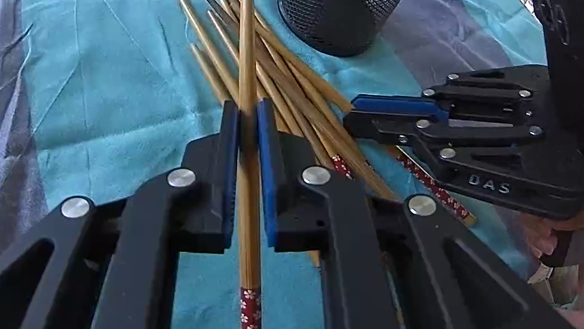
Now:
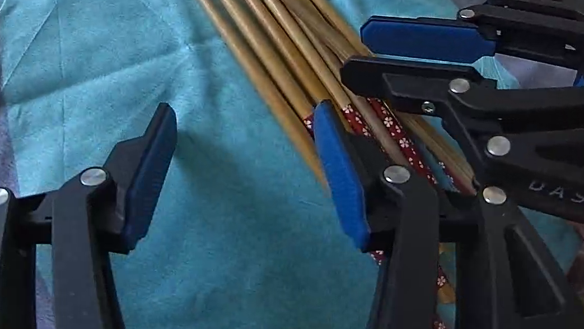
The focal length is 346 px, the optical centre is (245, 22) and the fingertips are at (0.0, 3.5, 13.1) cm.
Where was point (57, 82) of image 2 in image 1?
[82, 134]
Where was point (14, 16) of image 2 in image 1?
[40, 67]
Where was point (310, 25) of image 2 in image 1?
[294, 101]
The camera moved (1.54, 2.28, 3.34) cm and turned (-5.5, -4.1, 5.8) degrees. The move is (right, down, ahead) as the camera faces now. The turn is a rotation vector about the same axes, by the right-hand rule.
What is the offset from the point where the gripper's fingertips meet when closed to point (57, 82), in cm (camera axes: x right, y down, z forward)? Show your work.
In image 1: (82, 134)
Lens distortion: significant, but it mostly cancels in the depth
Without the rotation = (82, 134) rotated by (5.5, 4.1, -5.8) degrees = (125, 109)
Parallax in x = 125 − 57 = 68 px
Pixels from centre = 125 − 245 = -120 px
Depth = (focal length × move right − pixels from centre × move ahead) / parallax = (346 × 1.54 − (-120) × 3.34) / 68 = (532.84 − (-400.8)) / 68 = 933.64 / 68 = 13.7 cm
Right of the camera ≈ -8.4 cm
Down from the camera ≈ 2.7 cm
From the fingertips = (right, down, depth) − fingertips = (-8.4, 2.7, 13.7) − (0.0, 3.5, 13.1) = (-8.4, -0.8, 0.6) cm
Between the fingers? no
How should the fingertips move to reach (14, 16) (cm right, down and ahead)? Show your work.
In image 1: (40, 67)
Lens distortion: too large to triangulate
Depth ≈ 14.6 cm
Right of the camera ≈ -11.6 cm
Down from the camera ≈ -0.3 cm
From the fingertips = (right, down, depth) − fingertips = (-11.6, -0.3, 14.6) − (0.0, 3.5, 13.1) = (-11.6, -3.8, 1.5) cm
Between the fingers? no
